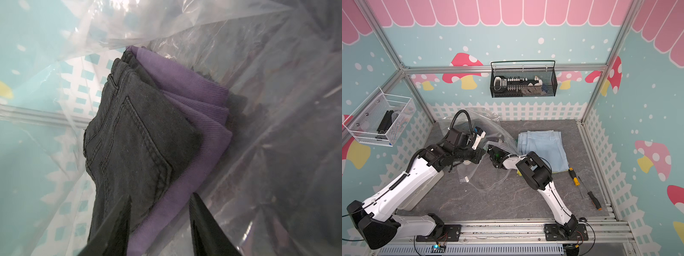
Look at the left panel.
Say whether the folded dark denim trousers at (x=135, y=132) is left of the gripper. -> Yes
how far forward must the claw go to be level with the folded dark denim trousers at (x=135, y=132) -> About 3 inches, forward only.
